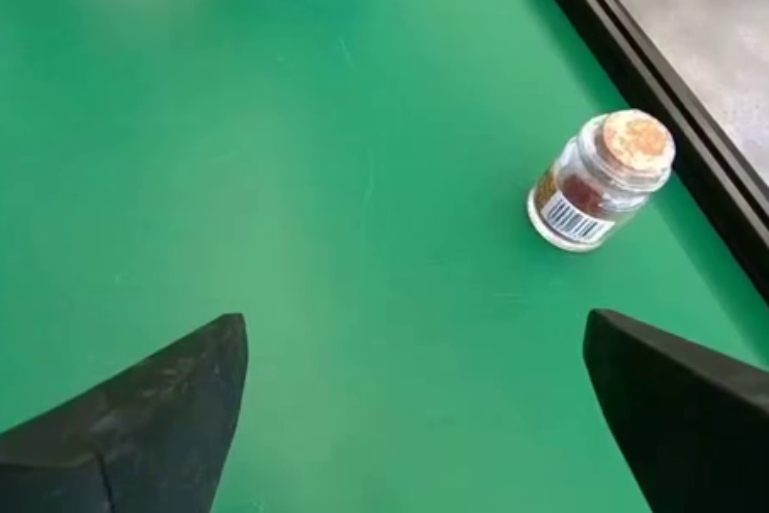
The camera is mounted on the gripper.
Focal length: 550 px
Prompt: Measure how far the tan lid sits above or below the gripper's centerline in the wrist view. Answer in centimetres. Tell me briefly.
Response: I'd say 2.0 cm up.

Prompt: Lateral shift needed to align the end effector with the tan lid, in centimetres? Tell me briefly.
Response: It comes to 9.8 cm to the right.

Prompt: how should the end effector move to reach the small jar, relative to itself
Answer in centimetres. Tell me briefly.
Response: I'd say 8.7 cm to the right, 1.0 cm up and 11.4 cm forward.

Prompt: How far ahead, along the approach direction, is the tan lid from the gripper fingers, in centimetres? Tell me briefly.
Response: Around 11.6 cm to go.

